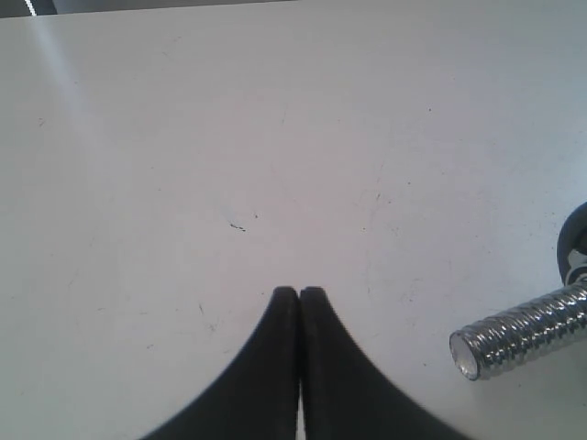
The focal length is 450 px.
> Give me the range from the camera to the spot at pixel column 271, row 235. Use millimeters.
About 310 mm
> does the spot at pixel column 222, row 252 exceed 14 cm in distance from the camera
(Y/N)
Y
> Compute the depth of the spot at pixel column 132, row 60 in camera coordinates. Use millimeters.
About 554 mm
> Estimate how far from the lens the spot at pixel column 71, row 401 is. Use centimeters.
About 22.5 cm
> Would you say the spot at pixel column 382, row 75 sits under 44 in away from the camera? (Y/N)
Y
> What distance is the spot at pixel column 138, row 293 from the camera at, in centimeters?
About 27.6 cm
